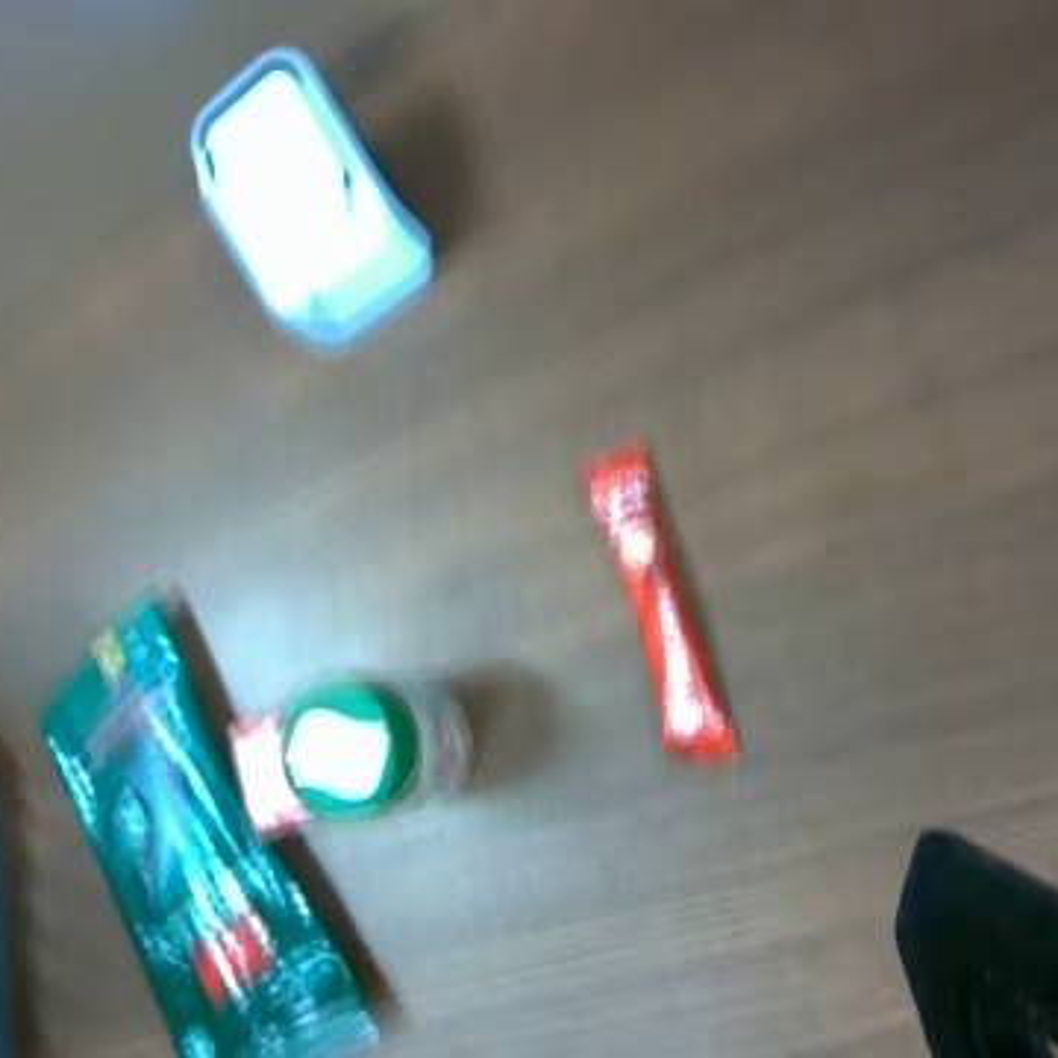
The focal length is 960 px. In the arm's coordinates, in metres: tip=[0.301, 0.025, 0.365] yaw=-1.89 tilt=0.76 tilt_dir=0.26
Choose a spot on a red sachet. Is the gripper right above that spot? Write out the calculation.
Red sachet: pixel (621, 489)
Where the gripper would land: (833, 746)
Gap right in the image ≈ -0.090 m
Gap up in the image ≈ 0.125 m
Image right, in the arm's axes = (cos(yaw), sin(yaw)) = (cos(-1.89), sin(-1.89)) = (-0.314, -0.949)
Image up, in the arm's axes = (-sin(yaw), cos(yaw)) = (0.949, -0.314)
Move = gap right × image right + gap up × image up = -0.090 × (-0.314, -0.949) + 0.125 × (0.949, -0.314) = (0.147, 0.046) m
Target = tip + move = (0.301, 0.025) + (0.147, 0.046) = (0.448, 0.071) m
Length of the move = √(0.147² + 0.046²) = 0.154 m
Lined up (within 0.02 m)? 0.154 ≥ 0.02, so no
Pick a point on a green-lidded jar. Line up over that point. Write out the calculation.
Green-lidded jar: pixel (374, 753)
Where the gripper would land: (833, 746)
Gap right in the image ≈ -0.187 m
Gap up in the image ≈ -0.004 m
Image right, in the arm's axes = (cos(yaw), sin(yaw)) = (cos(-1.89), sin(-1.89)) = (-0.314, -0.949)
Image up, in the arm's axes = (-sin(yaw), cos(yaw)) = (0.949, -0.314)
Move = gap right × image right + gap up × image up = -0.187 × (-0.314, -0.949) + (-0.004) × (0.949, -0.314) = (0.055, 0.179) m
Target = tip + move = (0.301, 0.025) + (0.055, 0.179) = (0.356, 0.204) m
Length of the move = √(0.055² + 0.179²) = 0.187 m
Lined up before moving (within 0.02 m)? 0.187 ≥ 0.02, so no
